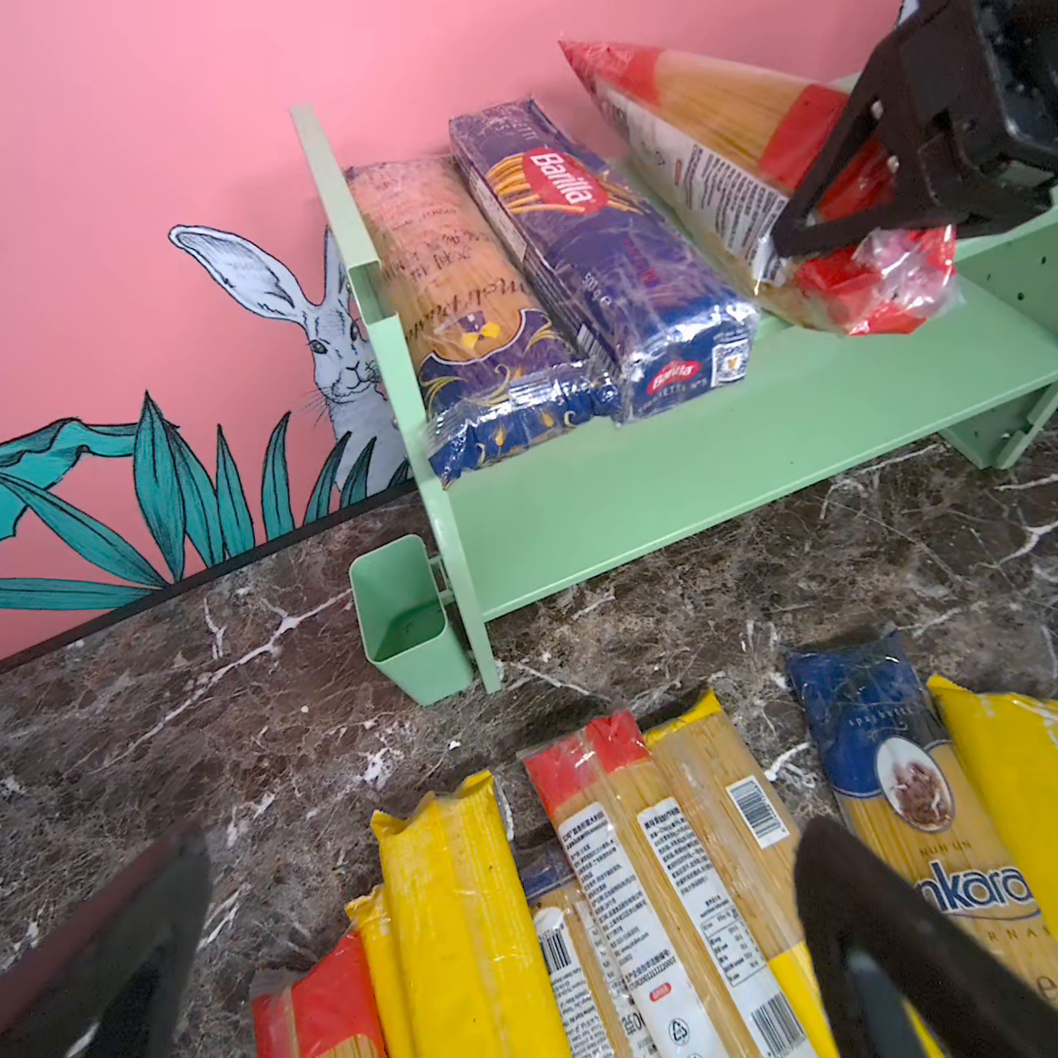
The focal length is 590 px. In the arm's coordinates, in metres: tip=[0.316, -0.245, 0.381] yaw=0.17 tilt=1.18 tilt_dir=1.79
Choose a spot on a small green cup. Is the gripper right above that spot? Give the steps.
Small green cup: pixel (402, 622)
Spot straight below the gripper: (567, 999)
Error right in the image: about -0.116 m
Error up in the image: about 0.235 m
Image right, in the arm's axes = (cos(yaw), sin(yaw)) = (cos(0.17), sin(0.17)) = (0.986, 0.169)
Image up, in the arm's axes = (-sin(yaw), cos(yaw)) = (-0.169, 0.986)
Move = error right * image right + error up * image up = -0.116 * (0.986, 0.169) + 0.235 * (-0.169, 0.986) = (-0.154, 0.212) m
Goal = tip + move = (0.316, -0.245) + (-0.154, 0.212) = (0.162, -0.033) m
Distance to move = sqrt((-0.154)^2 + 0.212^2) = 0.262 m
Lined up (within 0.02 m)? 0.262 >= 0.02, so no
